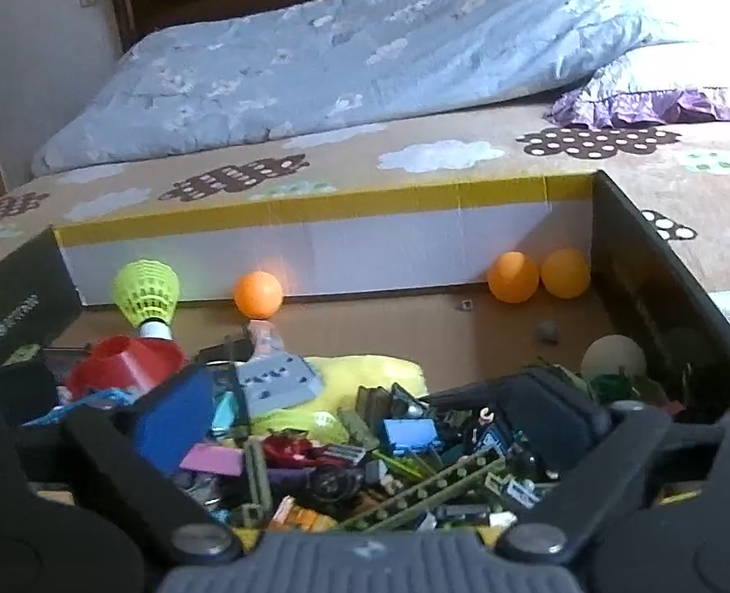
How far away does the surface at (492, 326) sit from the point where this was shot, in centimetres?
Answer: 41.8 cm
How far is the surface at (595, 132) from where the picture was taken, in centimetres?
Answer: 85.5 cm
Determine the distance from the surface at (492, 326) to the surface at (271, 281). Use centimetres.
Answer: 18.3 cm
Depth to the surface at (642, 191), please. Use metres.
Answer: 0.613 m
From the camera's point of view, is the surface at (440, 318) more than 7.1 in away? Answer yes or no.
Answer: Yes
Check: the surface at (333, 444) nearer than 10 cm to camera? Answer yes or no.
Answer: No
